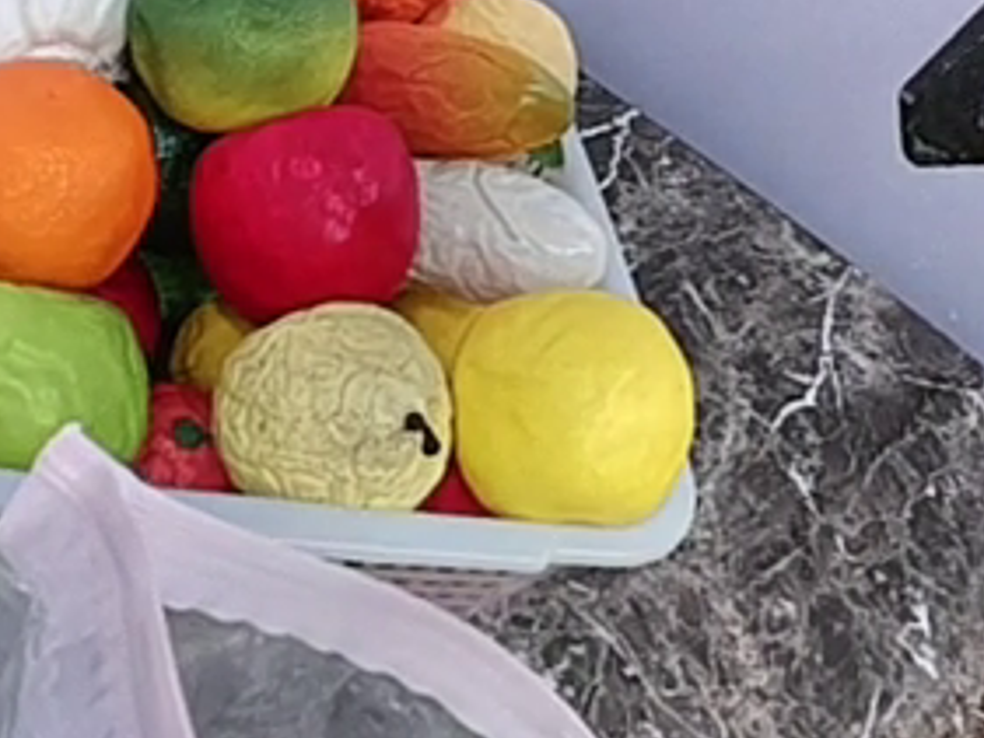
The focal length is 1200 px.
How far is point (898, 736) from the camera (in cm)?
50.3
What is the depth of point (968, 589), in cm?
58.9
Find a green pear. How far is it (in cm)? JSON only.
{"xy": [5, 362], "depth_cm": 30.4}
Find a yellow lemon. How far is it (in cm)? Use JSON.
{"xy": [576, 386], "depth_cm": 34.3}
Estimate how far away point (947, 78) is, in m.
0.177
